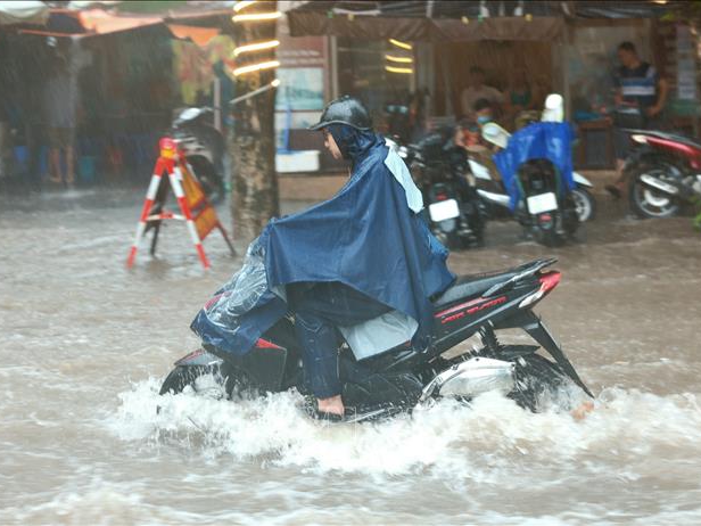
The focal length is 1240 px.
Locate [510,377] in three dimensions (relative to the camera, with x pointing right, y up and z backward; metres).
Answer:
(0.71, -0.51, -5.54)

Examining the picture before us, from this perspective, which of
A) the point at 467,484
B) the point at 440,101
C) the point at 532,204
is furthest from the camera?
the point at 440,101

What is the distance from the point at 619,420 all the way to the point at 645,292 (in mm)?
3674

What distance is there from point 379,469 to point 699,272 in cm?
539

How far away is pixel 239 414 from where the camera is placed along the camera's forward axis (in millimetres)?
5862

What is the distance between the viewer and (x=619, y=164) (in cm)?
1424

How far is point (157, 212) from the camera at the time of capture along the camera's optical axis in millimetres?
11432

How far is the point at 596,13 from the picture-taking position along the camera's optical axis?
15182 millimetres

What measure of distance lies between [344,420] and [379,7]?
1059 cm

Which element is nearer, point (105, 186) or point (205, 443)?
point (205, 443)

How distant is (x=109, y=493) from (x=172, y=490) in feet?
0.86

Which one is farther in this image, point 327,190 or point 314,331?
point 327,190

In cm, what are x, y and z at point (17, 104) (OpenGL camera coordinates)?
(-573, 273, -2142)

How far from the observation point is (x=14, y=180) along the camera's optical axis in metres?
19.7

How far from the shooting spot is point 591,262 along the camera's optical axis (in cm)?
1081

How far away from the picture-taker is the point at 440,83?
1763cm

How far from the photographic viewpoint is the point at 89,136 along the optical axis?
21782mm

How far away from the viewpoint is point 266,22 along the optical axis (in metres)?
12.0

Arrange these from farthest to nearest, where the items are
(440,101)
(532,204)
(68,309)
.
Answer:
(440,101) > (532,204) > (68,309)

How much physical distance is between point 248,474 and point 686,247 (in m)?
6.81

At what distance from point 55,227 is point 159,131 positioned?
808cm

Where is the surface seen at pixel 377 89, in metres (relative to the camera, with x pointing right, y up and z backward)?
(0.38, 2.44, -17.49)

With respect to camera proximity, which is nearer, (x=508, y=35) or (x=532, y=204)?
(x=532, y=204)
